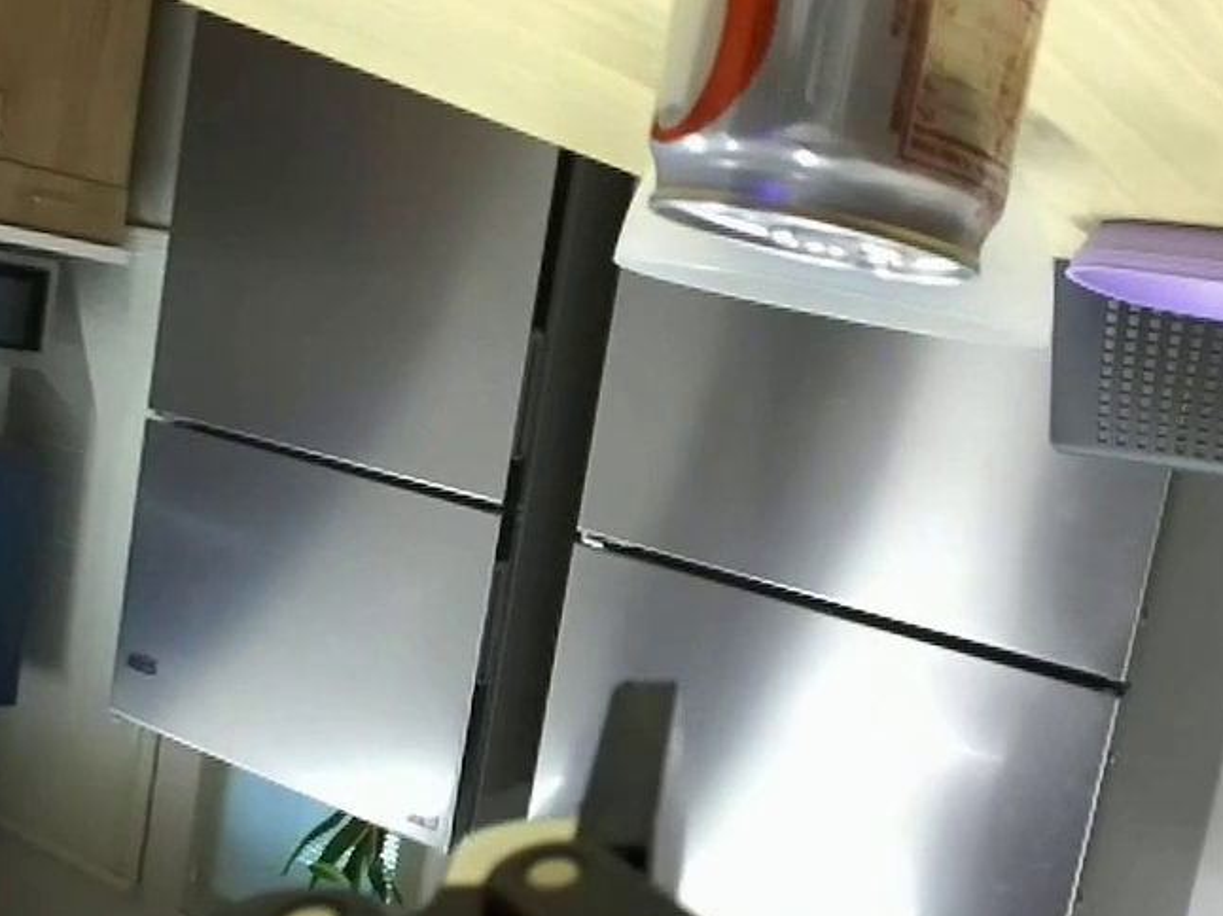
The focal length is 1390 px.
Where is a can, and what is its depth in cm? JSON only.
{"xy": [860, 8], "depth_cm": 18.2}
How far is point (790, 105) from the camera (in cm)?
18.7
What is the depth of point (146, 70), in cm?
369.1
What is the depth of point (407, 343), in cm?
207.2
